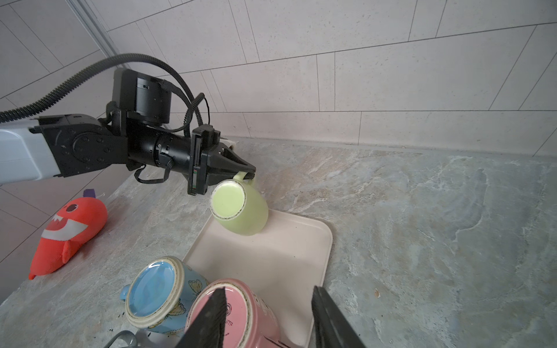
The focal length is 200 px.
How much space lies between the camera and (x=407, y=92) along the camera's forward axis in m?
0.394

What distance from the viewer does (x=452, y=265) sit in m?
0.290

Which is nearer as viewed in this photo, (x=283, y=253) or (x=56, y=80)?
(x=283, y=253)

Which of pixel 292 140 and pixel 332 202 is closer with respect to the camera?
pixel 332 202

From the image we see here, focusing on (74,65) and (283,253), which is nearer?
(283,253)

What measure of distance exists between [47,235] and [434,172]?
878 mm

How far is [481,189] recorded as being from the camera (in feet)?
1.150

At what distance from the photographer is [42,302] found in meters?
0.443

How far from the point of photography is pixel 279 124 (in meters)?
0.569

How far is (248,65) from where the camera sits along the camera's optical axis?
48.2 cm

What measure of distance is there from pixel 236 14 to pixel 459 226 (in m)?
0.563

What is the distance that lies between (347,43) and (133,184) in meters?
0.714

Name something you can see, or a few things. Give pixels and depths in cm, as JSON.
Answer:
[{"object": "pink mug", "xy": [256, 307], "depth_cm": 22.5}, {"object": "beige tray", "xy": [271, 265], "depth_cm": 36.0}, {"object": "blue mug", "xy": [154, 289], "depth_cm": 26.1}, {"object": "light green mug", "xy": [241, 207], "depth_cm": 30.1}]

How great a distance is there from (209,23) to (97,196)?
2.059ft

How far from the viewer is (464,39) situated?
31.5cm

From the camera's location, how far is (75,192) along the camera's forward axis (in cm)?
61.9

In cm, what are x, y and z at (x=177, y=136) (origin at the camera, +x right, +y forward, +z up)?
(-14.1, 29.9, 6.8)

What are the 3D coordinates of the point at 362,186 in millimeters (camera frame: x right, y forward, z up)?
(200, 420, -4)
